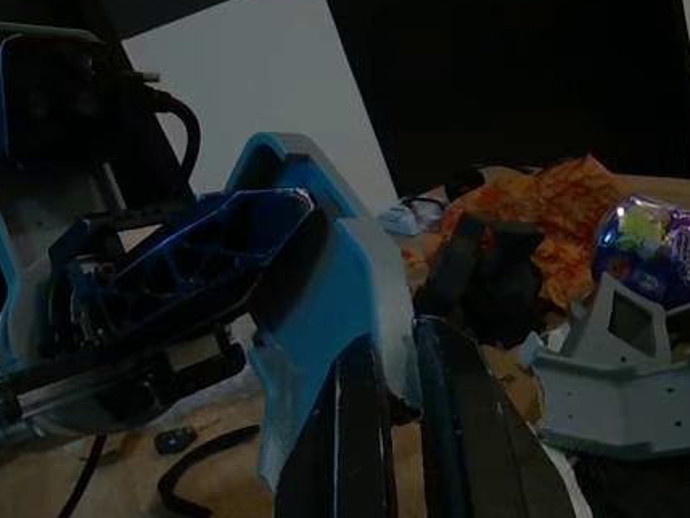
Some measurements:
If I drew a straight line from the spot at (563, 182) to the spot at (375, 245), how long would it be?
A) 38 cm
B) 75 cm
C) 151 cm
A
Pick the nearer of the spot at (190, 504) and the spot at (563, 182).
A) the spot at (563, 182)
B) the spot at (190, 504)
B
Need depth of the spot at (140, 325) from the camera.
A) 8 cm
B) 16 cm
B
